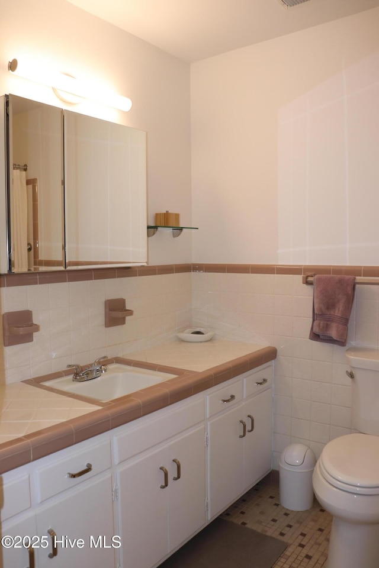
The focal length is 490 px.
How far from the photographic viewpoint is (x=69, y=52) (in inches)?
89.0

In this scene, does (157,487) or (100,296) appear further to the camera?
(100,296)

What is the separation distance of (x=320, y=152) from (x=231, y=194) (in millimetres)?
597

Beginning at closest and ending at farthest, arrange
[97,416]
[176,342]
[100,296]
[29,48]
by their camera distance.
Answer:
[97,416] < [29,48] < [100,296] < [176,342]

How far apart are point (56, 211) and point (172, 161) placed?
1113 millimetres

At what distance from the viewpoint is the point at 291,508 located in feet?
8.40

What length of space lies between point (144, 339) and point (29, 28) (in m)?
1.61

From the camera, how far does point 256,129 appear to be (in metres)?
2.83

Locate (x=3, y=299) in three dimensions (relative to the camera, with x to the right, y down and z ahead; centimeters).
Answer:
(-77, 6, 201)

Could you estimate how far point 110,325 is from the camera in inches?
98.4

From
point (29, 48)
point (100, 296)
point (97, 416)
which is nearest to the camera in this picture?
point (97, 416)

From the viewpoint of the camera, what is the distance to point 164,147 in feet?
9.46

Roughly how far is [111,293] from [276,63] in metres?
1.58

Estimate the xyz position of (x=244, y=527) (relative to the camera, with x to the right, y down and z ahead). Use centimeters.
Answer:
(27, 121, 241)

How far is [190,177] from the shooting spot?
3117 millimetres

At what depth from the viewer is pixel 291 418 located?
2783 millimetres

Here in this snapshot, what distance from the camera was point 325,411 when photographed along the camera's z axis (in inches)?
105

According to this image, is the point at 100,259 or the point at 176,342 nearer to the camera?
the point at 100,259

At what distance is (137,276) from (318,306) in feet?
3.22

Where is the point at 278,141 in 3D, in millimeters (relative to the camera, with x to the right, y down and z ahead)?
(503, -803, 2746)

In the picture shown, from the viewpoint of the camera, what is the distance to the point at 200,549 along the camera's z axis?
7.36 feet

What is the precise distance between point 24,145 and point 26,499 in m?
1.28

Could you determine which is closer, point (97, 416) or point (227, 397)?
point (97, 416)
